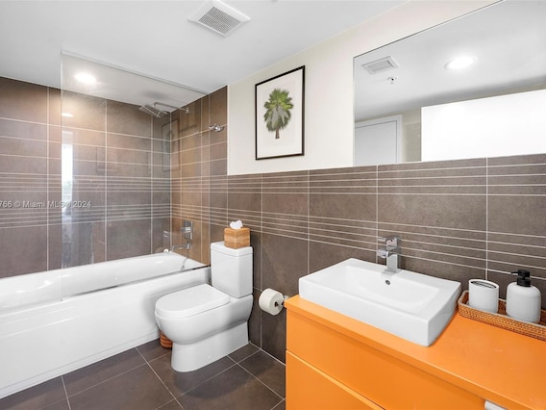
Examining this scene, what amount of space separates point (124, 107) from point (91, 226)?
115 centimetres

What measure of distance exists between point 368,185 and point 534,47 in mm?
886

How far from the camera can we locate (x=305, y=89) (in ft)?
6.27

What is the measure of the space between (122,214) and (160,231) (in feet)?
1.38

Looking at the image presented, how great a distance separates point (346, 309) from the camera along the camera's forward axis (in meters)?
1.08

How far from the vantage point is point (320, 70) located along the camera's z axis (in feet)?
5.95

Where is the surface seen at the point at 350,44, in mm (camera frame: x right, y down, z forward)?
(481, -991, 1654)

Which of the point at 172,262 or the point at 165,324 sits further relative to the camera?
the point at 172,262

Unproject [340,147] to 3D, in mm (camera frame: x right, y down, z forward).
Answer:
(436, -367, 1712)

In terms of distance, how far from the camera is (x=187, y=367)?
1924 millimetres

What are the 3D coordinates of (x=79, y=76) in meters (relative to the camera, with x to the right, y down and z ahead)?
(-1.53, -1.01, 2.14)

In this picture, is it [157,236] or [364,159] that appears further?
[157,236]

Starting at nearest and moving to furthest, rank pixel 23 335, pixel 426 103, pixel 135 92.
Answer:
pixel 426 103 < pixel 23 335 < pixel 135 92

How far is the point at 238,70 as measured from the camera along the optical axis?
2267 mm

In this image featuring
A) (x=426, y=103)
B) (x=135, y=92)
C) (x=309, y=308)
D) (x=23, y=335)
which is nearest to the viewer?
(x=309, y=308)

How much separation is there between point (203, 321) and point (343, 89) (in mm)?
1826

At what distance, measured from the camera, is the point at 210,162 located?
108 inches

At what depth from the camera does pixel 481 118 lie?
121cm

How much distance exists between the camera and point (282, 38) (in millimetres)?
1794

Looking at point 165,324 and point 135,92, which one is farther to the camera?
point 135,92

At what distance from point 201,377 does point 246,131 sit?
1931mm

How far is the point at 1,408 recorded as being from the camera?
161cm

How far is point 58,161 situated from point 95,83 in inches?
39.1
